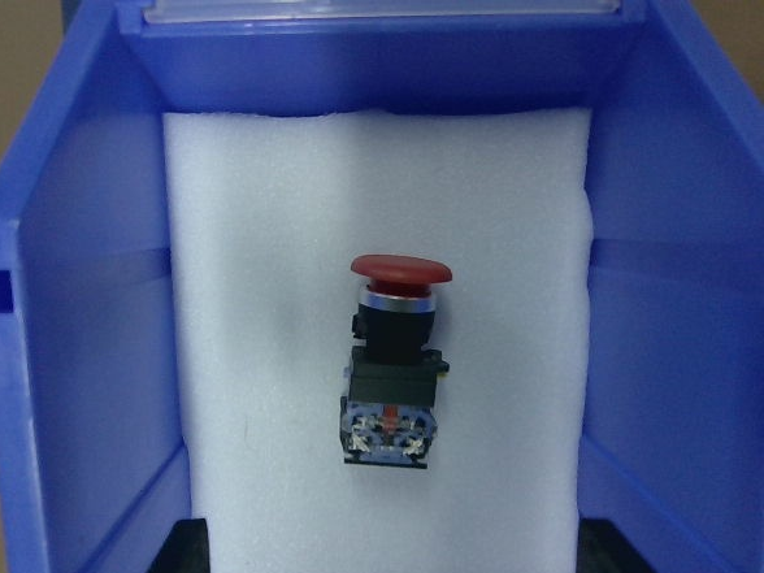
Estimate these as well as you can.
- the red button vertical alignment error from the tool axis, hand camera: up: 6cm
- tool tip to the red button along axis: 6cm
